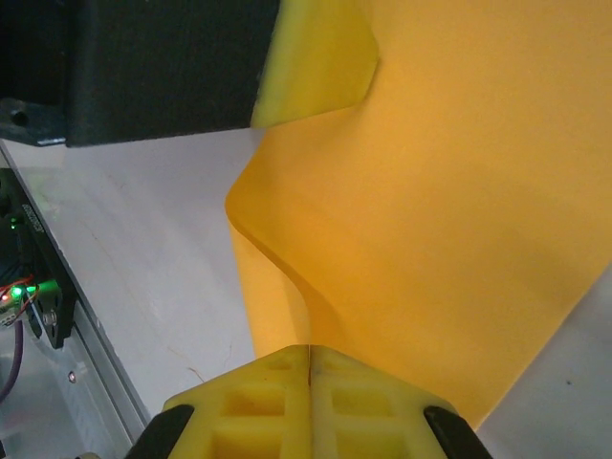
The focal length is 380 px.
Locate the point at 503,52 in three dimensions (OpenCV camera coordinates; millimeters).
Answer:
(42, -38, 79)

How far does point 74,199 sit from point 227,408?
10.15 inches

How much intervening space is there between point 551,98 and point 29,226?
39.0 cm

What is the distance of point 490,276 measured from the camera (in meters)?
0.086

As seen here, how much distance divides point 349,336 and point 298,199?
0.150ft

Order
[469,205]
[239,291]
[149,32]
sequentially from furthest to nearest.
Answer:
[239,291]
[469,205]
[149,32]

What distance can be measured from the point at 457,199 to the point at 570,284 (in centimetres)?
2.9

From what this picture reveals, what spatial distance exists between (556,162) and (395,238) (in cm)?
4.0

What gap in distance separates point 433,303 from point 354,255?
0.026m

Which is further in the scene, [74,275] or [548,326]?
[74,275]

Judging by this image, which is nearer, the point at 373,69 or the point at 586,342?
the point at 586,342

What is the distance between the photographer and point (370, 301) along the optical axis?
0.354 ft

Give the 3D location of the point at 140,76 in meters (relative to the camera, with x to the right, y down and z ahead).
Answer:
(-0.029, -0.027, 0.066)

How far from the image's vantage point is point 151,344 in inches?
8.22

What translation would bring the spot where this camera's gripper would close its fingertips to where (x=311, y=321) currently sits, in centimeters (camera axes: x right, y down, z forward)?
(0.1, -0.4, 2.6)

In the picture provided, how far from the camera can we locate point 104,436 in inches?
10.84

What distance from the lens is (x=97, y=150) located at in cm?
23.1

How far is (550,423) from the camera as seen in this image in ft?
0.266

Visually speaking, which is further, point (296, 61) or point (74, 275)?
point (74, 275)

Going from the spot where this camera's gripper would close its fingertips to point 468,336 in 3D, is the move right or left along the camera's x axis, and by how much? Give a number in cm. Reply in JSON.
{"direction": "right", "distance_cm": 3.9}

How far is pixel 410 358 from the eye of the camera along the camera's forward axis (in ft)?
0.335

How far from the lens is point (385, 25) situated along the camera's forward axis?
3.77 inches

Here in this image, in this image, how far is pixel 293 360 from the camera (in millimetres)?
82

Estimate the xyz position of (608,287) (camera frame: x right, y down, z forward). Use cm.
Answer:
(5.9, 1.1, 7.2)

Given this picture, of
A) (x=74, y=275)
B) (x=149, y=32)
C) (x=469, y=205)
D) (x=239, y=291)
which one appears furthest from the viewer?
(x=74, y=275)

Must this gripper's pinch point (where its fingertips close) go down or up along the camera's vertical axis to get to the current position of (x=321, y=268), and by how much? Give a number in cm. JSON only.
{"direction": "up", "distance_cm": 2.2}

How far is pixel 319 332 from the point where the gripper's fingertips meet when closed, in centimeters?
2.5
